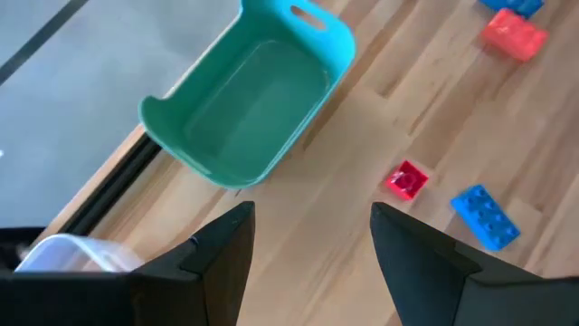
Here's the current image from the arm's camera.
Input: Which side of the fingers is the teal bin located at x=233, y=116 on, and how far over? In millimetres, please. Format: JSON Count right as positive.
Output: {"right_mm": -80}
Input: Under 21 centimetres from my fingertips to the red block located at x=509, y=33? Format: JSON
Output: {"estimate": false}
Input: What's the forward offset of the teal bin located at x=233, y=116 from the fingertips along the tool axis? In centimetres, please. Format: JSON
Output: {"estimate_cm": 25.3}
